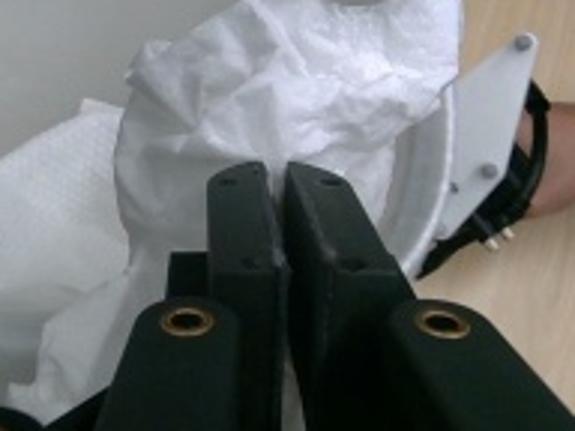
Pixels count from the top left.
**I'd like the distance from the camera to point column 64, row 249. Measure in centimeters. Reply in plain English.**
From where the picture was taken, point column 64, row 249 is about 22.2 cm away.

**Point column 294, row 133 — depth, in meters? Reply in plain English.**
Point column 294, row 133 lies at roughly 0.122 m from the camera.

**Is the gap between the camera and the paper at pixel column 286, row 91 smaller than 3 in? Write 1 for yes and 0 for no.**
0

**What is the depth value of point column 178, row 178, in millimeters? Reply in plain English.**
The camera is separated from point column 178, row 178 by 128 mm.

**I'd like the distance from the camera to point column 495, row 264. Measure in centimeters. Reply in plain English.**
In camera coordinates, point column 495, row 264 has a depth of 44.4 cm.

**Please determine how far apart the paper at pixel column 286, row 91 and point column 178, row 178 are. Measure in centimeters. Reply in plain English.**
From the paper at pixel column 286, row 91 to point column 178, row 178 it is 2.8 cm.

